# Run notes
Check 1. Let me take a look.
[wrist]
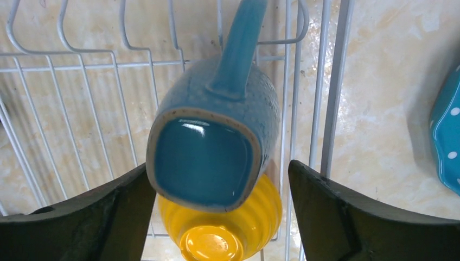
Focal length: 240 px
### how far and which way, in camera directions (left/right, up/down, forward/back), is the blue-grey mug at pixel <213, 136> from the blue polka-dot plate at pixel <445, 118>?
left by 193 mm, down by 14 mm, back by 105 mm

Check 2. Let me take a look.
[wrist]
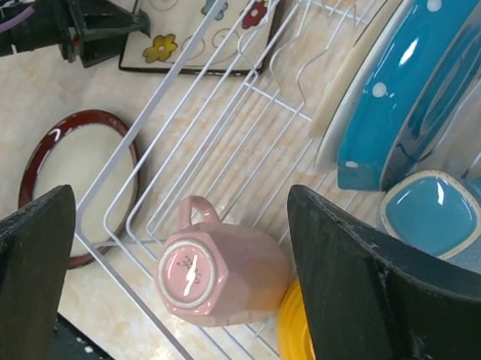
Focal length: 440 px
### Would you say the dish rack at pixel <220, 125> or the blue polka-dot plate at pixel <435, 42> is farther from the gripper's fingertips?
the dish rack

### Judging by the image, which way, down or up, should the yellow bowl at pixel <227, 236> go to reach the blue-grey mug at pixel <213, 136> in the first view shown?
up

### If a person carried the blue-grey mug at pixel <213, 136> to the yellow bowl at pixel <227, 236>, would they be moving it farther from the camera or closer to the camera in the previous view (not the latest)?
farther

